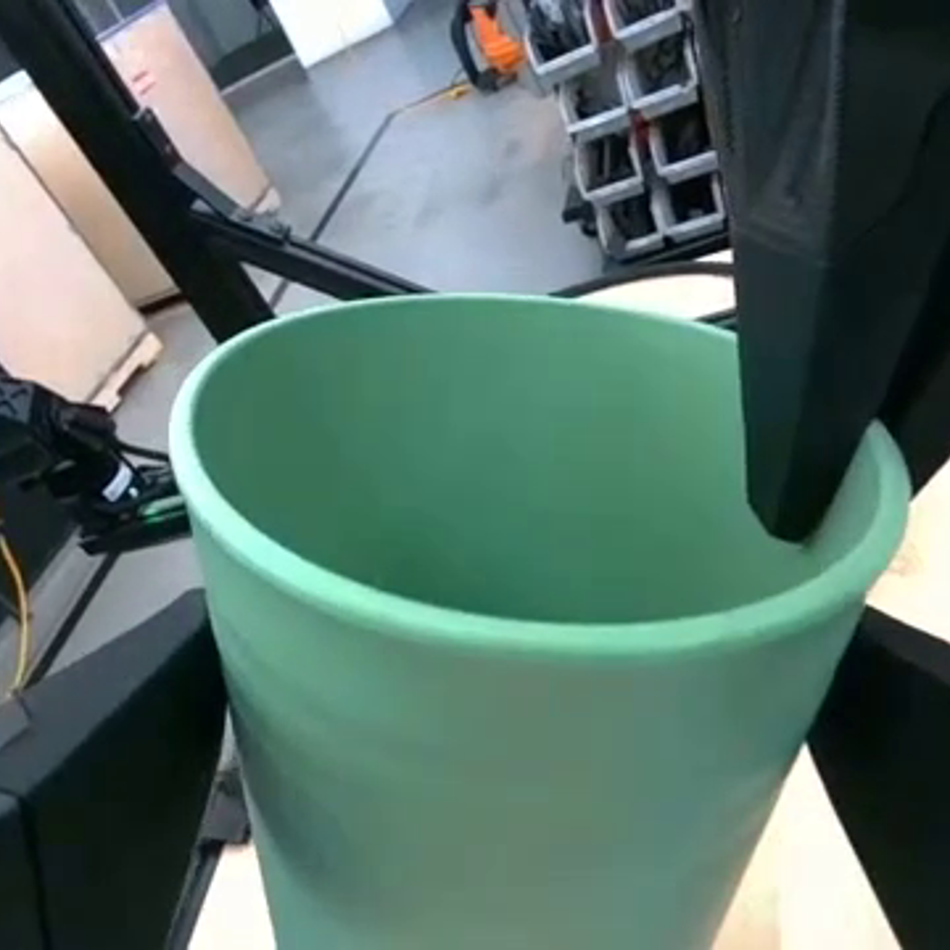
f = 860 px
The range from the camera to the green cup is 2.4 inches.
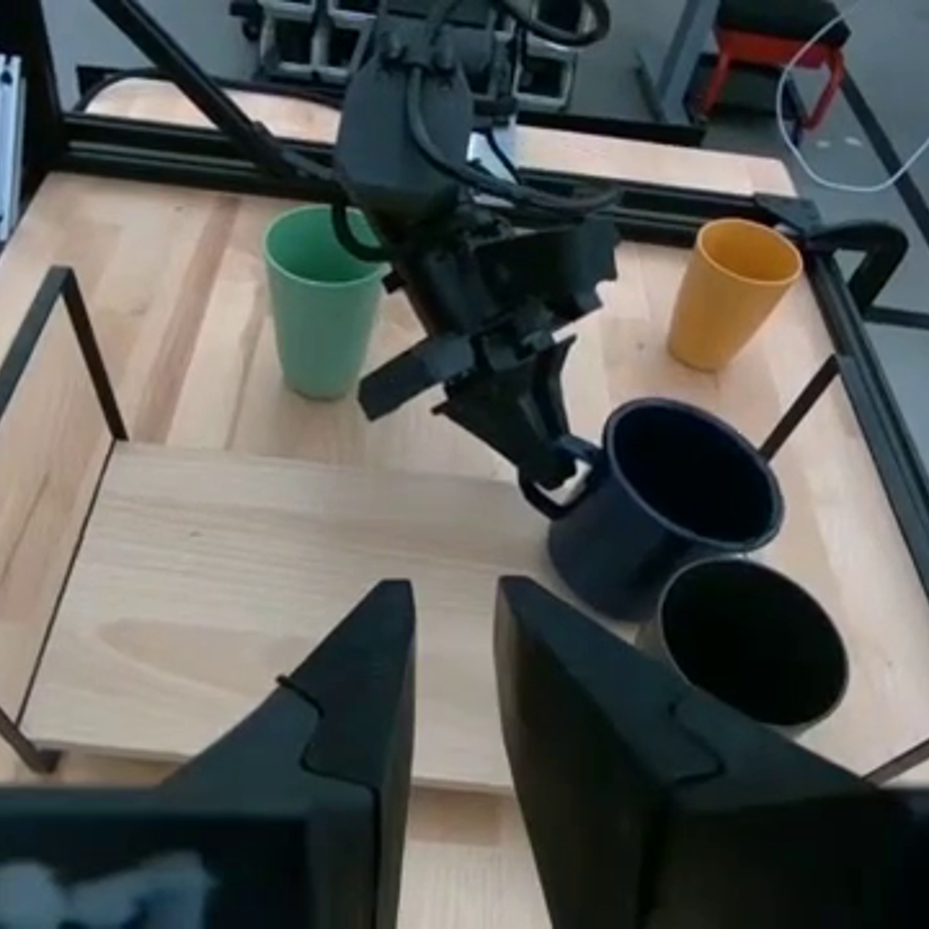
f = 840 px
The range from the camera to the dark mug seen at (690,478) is 18.7 inches.
